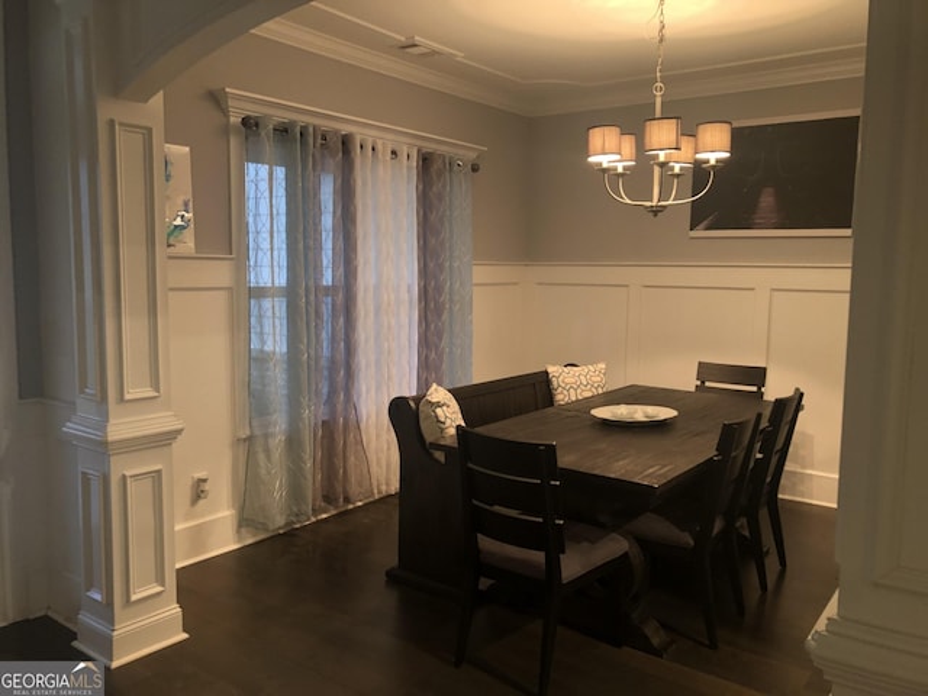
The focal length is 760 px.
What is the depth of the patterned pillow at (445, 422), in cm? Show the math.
Edge pixels: (440, 385), (440, 461)
Actual span ≈ 33.2 cm
Apparent span = 461 - 385 = 76 px
Distance from the camera = focal length · actual span / apparent span = 760 · 33.2 / 76 = 332.0 cm
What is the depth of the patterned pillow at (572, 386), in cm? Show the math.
Edge pixels: (549, 383), (606, 383)
Actual span ≈ 34.2 cm
Apparent span = 606 - 549 = 57 px
Distance from the camera = focal length · actual span / apparent span = 760 · 34.2 / 57 = 456.0 cm
